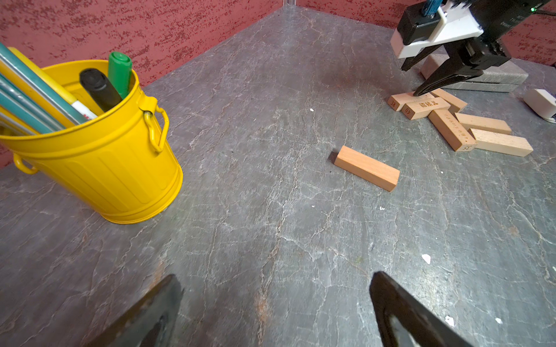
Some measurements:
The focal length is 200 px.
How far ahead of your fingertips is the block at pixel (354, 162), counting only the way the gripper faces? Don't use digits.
seventeen centimetres

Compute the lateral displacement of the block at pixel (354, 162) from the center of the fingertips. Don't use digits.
ten centimetres right

